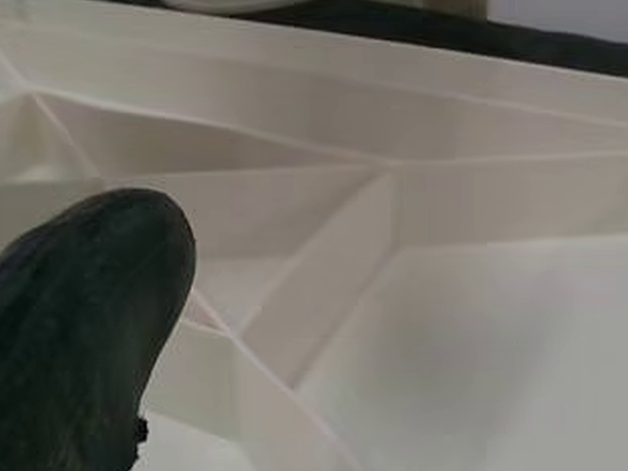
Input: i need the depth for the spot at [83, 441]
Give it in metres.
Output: 0.074 m
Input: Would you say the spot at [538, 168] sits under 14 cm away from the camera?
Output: nope
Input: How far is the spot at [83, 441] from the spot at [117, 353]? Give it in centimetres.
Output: 0.9 cm
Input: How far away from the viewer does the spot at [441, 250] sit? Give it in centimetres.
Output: 27.0 cm
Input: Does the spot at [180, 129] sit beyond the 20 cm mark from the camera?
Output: yep
